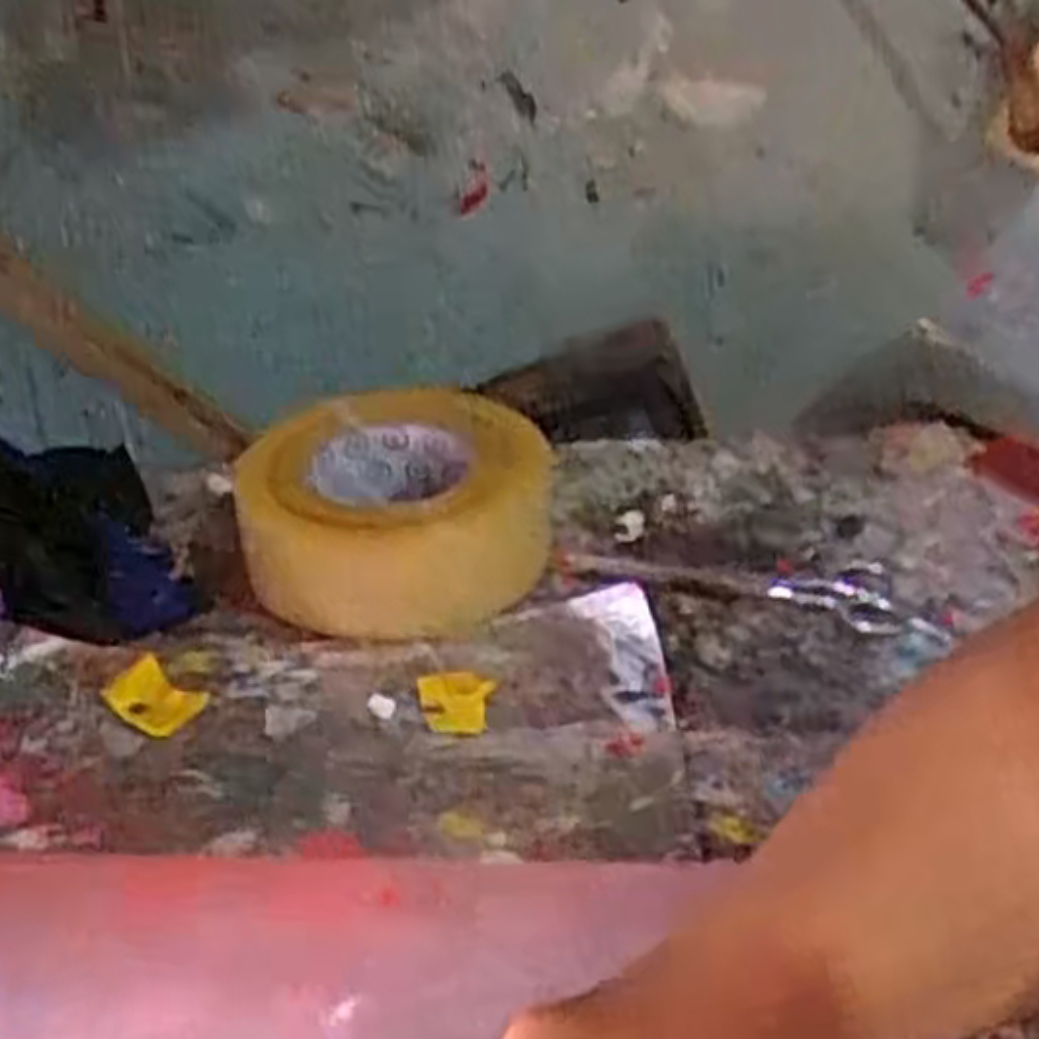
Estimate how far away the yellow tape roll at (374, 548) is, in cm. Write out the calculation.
Endpoints: (233, 506), (552, 506)
Real size ≈ 15.1 cm
Size in pixels = 552 - 233 = 319 px
Focal length ≈ 1430 px
Distance from the camera = focal length · real size / size in pixels = 1430 · 15.1 / 319 = 67.7 cm
